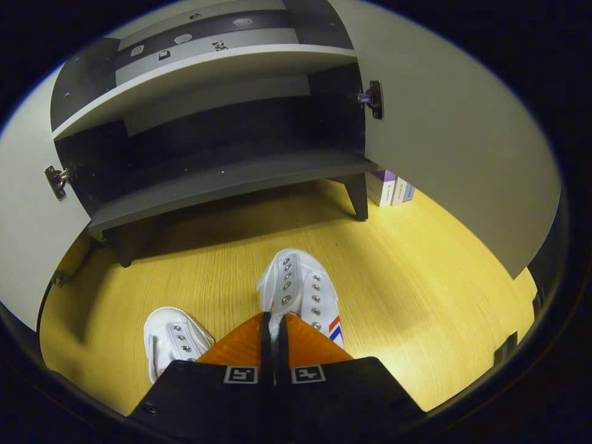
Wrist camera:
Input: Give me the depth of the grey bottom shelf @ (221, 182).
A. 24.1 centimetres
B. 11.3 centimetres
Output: A
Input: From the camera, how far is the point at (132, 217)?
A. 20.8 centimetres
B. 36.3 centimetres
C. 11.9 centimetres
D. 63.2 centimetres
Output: A
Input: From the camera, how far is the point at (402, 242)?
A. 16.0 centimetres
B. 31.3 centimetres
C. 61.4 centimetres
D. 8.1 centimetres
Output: B
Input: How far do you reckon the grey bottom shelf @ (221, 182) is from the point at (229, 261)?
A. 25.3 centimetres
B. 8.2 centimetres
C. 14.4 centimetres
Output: C
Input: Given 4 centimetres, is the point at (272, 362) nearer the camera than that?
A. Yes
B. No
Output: B
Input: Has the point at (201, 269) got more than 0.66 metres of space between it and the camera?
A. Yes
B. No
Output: B
